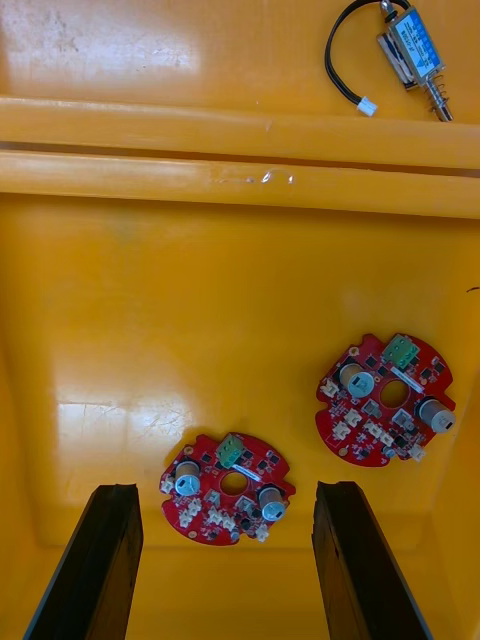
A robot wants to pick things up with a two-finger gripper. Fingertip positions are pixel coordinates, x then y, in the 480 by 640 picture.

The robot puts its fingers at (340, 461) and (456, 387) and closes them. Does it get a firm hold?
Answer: Yes

